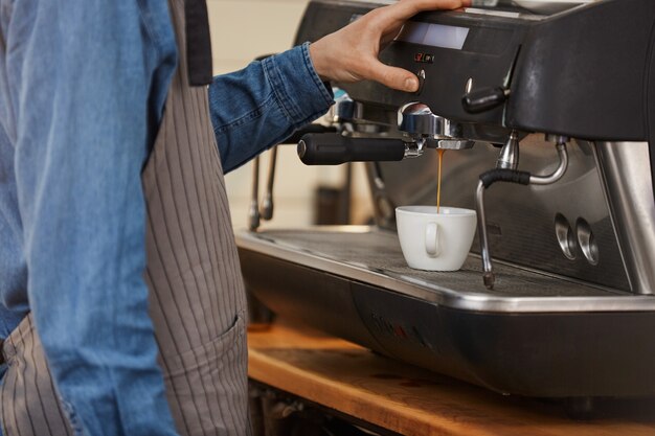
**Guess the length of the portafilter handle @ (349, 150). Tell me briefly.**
It's about 13 cm long.

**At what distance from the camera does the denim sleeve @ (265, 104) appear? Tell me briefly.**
Roughly 198 cm.

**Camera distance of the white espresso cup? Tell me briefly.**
184 cm, roughly.

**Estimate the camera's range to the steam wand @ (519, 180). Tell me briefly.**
I'd estimate 172 cm.

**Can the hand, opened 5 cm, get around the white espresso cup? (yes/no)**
No.

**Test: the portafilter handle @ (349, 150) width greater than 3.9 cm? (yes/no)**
No.

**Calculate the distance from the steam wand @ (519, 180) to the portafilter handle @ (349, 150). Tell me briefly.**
20 cm or so.

